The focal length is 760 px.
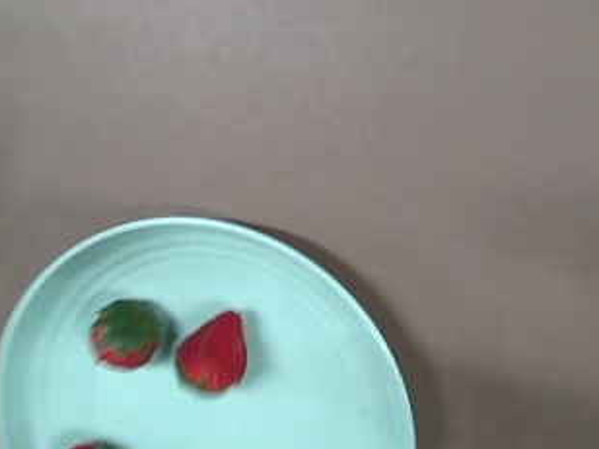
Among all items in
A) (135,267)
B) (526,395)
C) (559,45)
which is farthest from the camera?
(135,267)

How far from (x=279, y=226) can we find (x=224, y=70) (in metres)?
0.073

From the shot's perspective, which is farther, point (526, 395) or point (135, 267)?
point (135, 267)

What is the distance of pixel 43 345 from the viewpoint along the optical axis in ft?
1.183

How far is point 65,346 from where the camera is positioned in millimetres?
363

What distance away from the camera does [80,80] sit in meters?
0.350

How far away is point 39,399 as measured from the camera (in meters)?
0.367

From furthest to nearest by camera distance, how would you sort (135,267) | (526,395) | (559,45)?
(135,267), (526,395), (559,45)

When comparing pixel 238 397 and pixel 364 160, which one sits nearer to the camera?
pixel 364 160

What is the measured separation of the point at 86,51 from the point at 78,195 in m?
0.067

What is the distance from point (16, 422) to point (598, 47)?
31.2 centimetres

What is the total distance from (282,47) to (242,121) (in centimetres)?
3.7

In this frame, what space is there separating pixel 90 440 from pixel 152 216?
0.384ft

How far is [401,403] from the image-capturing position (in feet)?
1.028

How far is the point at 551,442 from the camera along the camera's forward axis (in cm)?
32.7

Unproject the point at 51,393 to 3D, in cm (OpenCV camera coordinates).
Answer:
(-12.1, 8.3, 36.8)

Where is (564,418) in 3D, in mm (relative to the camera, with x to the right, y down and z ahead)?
(115, 84, 324)

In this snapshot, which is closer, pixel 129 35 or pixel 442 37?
pixel 442 37

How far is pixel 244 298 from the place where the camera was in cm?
34.3

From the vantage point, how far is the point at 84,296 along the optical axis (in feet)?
1.168

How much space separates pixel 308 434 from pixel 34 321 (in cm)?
13.8

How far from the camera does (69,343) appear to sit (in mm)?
363

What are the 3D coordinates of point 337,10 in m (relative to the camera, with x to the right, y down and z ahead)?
(0.016, -0.091, 0.320)
